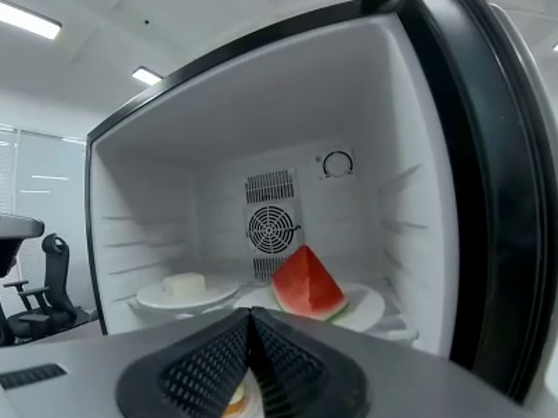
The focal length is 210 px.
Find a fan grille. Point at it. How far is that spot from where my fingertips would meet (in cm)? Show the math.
Where the fingertips would meet: at (243, 308), depth ≈ 10.7 cm
Fan grille: at (272, 229), depth ≈ 36.9 cm
Ahead = object depth - fingertip depth = 36.9 - 10.7 = 26.2 cm
Right of the fingertips ≈ 3.5 cm
Down from the fingertips ≈ -2.0 cm
Distance = √(ahead² + right² + down²) = √(26.2² + 3.5² + (-2.0)²) = 26.5 cm
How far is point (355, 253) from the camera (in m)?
0.311
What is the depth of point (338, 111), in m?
0.251
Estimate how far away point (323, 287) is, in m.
0.181
